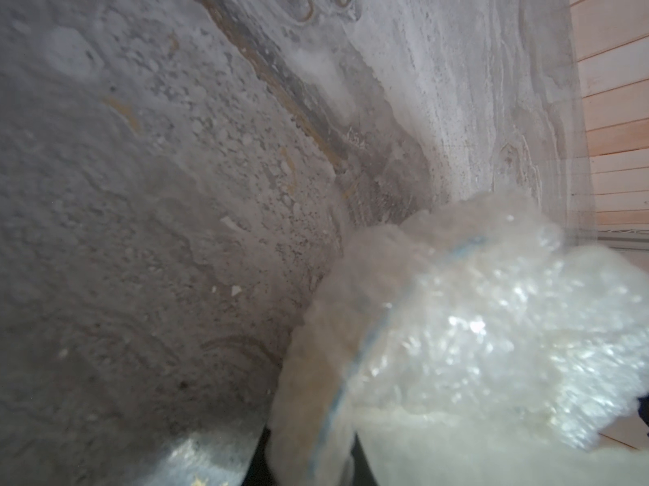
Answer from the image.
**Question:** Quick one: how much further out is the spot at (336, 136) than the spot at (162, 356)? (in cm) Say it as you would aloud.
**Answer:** Four centimetres.

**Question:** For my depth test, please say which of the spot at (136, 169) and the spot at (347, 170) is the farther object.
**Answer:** The spot at (347, 170).

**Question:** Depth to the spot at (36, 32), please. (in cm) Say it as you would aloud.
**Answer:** Six centimetres.

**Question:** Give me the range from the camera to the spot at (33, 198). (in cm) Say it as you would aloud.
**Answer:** Six centimetres.

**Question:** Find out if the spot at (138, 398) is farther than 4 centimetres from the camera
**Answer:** Yes.

